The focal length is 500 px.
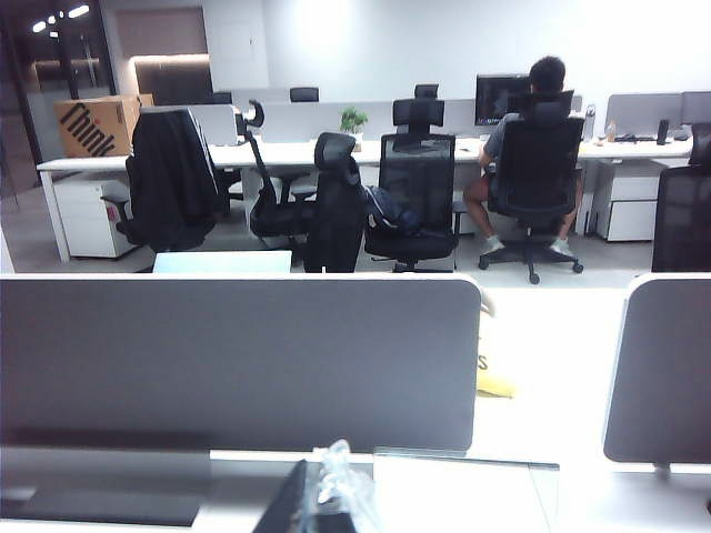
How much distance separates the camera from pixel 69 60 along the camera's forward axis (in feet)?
15.368

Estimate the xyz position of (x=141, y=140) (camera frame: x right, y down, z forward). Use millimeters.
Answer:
(-1281, -725, 2953)

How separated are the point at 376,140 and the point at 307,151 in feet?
1.831

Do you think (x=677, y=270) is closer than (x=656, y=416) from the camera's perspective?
No

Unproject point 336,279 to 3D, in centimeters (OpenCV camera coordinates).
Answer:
(-3.7, 2.0, 71.6)

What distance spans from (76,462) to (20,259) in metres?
3.992

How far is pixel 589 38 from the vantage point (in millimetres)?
4030

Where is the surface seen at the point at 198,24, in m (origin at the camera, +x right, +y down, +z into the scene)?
(-1.498, -2.200, 4.654)

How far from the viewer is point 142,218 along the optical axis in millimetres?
3101

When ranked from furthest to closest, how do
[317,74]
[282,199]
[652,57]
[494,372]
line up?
[317,74] > [652,57] > [282,199] > [494,372]

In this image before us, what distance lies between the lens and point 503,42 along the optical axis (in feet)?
13.675

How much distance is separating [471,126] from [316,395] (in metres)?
3.683

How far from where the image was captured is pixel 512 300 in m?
1.408

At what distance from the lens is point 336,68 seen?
14.831 feet

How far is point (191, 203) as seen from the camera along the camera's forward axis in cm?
318.8

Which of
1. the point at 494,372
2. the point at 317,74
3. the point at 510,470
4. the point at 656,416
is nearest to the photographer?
the point at 510,470

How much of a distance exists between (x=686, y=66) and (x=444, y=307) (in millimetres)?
4356

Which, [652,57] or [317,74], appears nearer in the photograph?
[652,57]

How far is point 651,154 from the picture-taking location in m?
3.567

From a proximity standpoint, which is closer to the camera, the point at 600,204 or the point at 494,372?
the point at 494,372

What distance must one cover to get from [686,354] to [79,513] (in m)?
0.923

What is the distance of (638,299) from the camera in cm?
69.1

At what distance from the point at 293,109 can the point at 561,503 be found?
13.078 feet
